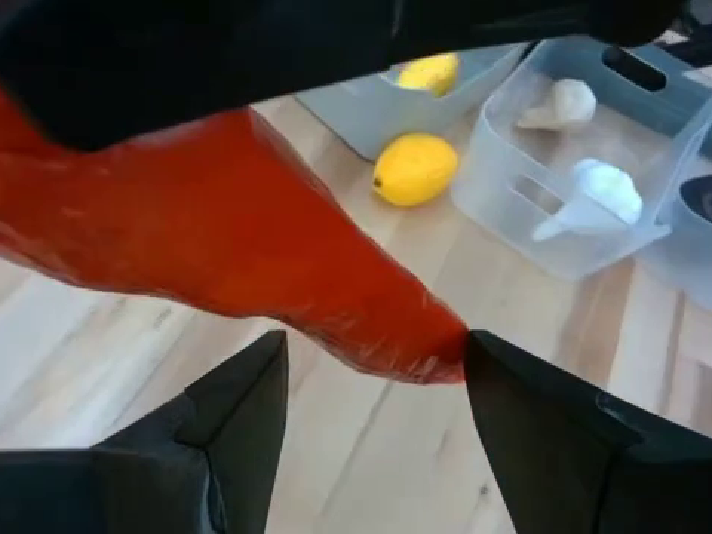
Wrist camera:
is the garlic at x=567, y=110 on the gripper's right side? Yes.
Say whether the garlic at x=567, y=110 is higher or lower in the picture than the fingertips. Higher.
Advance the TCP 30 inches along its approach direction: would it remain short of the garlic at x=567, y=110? No.
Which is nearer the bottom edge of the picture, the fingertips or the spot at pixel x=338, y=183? The fingertips.
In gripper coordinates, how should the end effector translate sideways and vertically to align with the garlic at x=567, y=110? Right by 7.2 inches / up by 1.8 inches.
